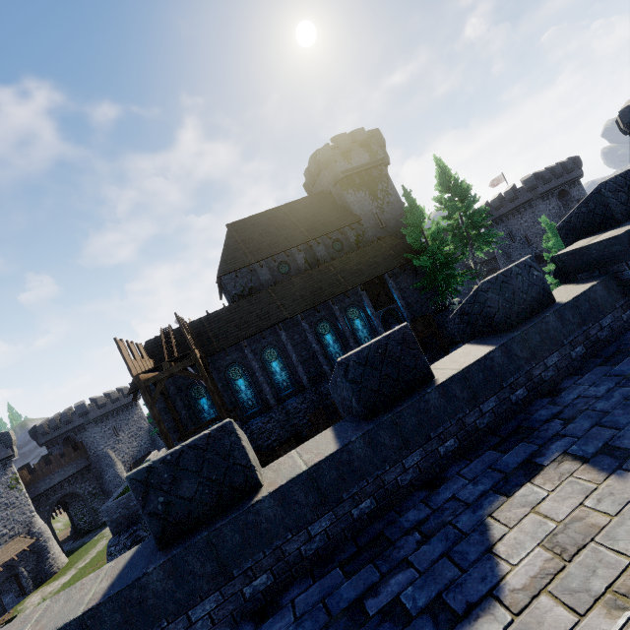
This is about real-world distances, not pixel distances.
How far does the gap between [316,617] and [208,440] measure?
217 cm

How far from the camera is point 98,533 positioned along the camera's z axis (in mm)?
42312

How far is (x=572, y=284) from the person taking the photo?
6.42 meters

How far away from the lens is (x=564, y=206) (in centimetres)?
4700

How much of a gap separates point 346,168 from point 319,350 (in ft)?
63.0

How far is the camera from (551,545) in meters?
2.79

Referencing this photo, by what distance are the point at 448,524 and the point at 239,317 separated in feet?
77.0

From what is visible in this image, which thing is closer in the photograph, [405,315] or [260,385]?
[260,385]

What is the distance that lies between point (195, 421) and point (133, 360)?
7.87 metres

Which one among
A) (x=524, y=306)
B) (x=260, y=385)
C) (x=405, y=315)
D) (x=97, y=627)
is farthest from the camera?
(x=405, y=315)

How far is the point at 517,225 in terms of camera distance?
47938 millimetres

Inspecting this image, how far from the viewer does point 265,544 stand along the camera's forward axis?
3.75m

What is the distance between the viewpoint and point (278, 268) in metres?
29.6

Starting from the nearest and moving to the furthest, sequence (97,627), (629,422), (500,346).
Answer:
(97,627) → (629,422) → (500,346)

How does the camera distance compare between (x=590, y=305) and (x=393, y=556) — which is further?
(x=590, y=305)

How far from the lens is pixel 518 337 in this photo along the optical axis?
515 centimetres

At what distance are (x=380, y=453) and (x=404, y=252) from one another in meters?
27.8

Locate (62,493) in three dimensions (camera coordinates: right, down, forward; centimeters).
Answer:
(-3454, 2444, 4309)

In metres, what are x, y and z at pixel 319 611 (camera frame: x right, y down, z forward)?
(0.05, 3.04, 3.22)

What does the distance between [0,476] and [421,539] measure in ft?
169

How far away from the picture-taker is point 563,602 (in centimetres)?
235

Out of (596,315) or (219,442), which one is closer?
(219,442)

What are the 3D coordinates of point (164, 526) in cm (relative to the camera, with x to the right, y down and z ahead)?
(-179, 252, 376)
